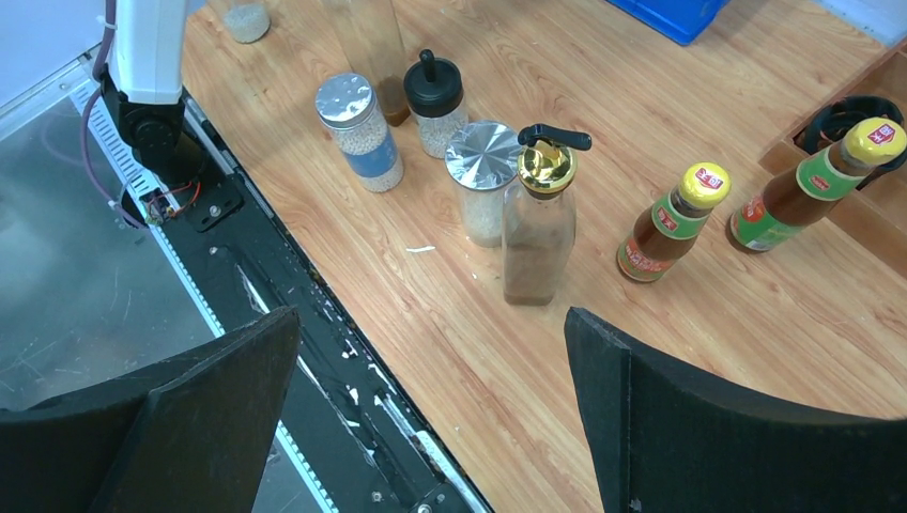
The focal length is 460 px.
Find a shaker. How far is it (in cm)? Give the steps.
Position in the image: (432, 82)
Edge pixels: (411, 110), (464, 93)
Span in the image = √((464 - 411)² + (110 - 93)²) = 56 px
Real span ≈ 5.9 cm
Depth = focal length · real span / span in the image = 460 · 5.9 / 56 = 48.5 cm
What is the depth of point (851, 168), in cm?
34.1
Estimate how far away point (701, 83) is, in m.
0.57
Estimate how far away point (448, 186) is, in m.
0.56
